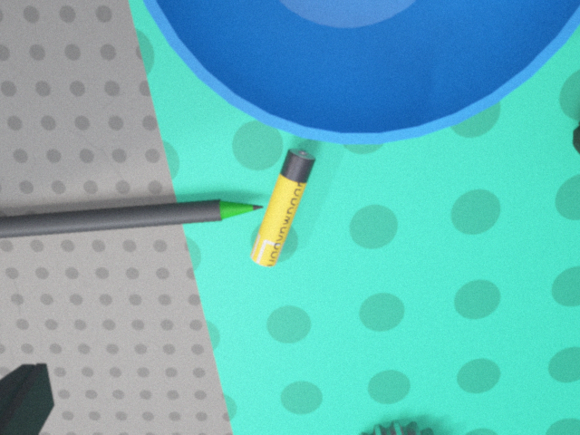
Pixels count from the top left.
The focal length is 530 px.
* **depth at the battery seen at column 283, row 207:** 19.0 centimeters
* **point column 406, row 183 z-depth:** 19.9 centimeters
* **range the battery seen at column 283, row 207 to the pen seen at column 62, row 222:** 8.1 centimeters
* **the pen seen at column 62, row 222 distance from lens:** 19.2 centimeters
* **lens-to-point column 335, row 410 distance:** 23.8 centimeters
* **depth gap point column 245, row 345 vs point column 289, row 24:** 5.5 centimeters
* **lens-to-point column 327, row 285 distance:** 21.4 centimeters
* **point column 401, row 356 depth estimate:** 22.8 centimeters
